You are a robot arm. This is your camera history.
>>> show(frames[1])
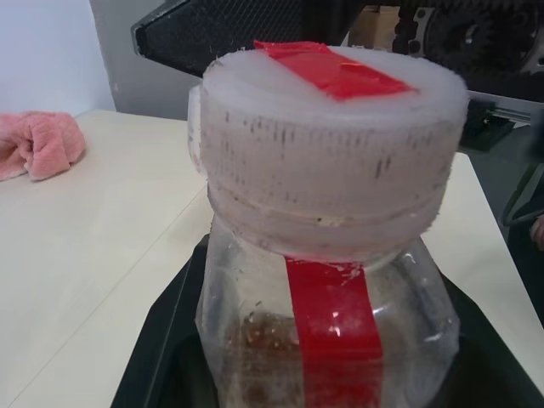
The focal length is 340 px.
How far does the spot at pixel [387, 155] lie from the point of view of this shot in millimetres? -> Looks like 64 millimetres.
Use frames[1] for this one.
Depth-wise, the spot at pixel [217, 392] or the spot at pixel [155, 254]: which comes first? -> I'd say the spot at pixel [217, 392].
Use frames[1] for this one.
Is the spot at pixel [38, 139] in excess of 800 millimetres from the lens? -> no
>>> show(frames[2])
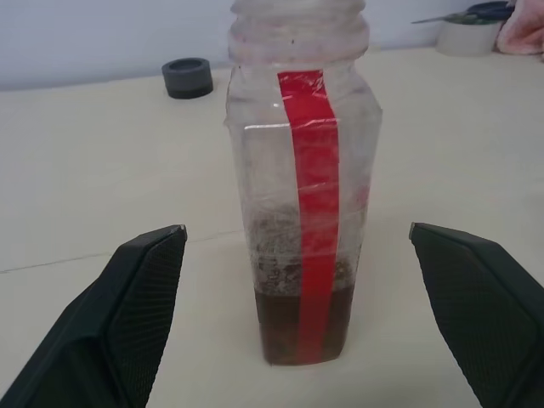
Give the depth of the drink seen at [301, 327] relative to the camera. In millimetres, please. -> Approximately 148 millimetres.
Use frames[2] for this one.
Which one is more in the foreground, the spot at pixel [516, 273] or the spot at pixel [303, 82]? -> The spot at pixel [516, 273] is the nearer one.
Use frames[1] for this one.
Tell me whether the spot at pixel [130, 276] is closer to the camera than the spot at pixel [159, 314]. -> no
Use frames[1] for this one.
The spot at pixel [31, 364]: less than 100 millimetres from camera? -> no
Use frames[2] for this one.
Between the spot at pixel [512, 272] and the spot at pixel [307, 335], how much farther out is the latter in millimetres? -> Depth difference is 83 millimetres.
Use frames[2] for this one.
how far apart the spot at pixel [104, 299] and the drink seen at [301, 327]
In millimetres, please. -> ~102 millimetres
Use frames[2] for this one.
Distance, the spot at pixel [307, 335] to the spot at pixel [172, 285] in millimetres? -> About 84 millimetres, straight-line.
